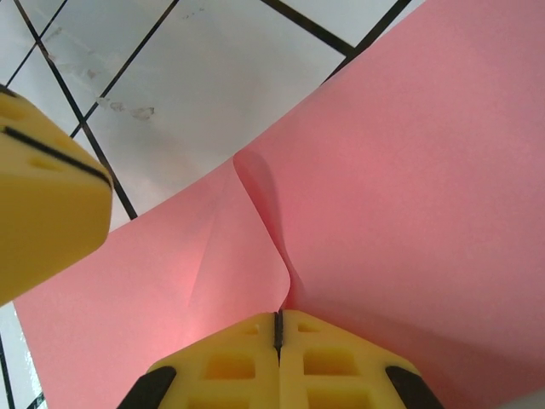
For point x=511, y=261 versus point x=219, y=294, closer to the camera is point x=511, y=261.
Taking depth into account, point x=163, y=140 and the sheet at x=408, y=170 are 9.8 centimeters apart.
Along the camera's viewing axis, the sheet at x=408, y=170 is 9.2 centimeters out.
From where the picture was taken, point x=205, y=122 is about 13.2 centimeters away.
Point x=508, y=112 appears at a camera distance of 8.3 centimeters.
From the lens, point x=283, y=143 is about 11.2 centimeters away.
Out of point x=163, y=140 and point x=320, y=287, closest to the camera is point x=320, y=287.
